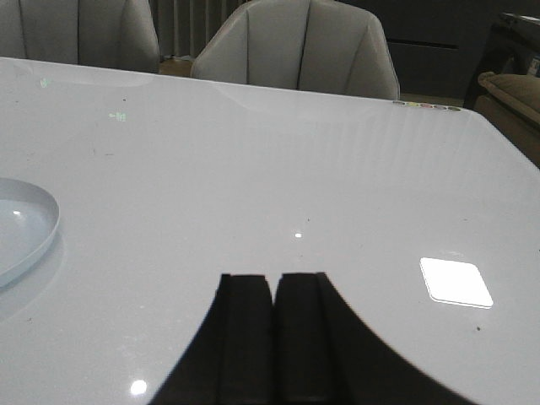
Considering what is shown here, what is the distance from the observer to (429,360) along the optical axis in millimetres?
303

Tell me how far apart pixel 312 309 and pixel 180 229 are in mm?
331

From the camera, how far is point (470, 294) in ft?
1.21

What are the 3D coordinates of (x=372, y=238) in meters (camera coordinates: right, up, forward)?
(0.109, -0.047, 0.430)

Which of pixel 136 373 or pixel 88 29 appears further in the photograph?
pixel 88 29

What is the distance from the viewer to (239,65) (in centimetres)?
99.9

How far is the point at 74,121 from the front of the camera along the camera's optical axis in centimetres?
62.3

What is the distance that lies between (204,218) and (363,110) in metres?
0.48

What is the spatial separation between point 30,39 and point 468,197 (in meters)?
1.14

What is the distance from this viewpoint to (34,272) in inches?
13.63

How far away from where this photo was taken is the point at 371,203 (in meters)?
0.49

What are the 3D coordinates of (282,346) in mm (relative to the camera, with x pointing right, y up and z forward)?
(3, -31, 85)

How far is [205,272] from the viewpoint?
1.190 feet

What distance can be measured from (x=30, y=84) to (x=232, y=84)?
0.37 meters

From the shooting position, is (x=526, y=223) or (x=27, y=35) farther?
(x=27, y=35)

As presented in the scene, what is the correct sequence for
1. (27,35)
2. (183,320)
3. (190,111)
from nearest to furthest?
(183,320)
(190,111)
(27,35)

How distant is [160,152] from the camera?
56.0 centimetres

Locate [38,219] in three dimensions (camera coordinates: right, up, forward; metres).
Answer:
(-0.223, -0.026, 0.408)

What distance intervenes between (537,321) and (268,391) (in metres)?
0.36

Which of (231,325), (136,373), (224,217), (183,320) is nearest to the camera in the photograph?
(231,325)

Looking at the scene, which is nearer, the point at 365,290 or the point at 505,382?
the point at 505,382

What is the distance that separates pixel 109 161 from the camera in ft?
1.73

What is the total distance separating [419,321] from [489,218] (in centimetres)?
21.6
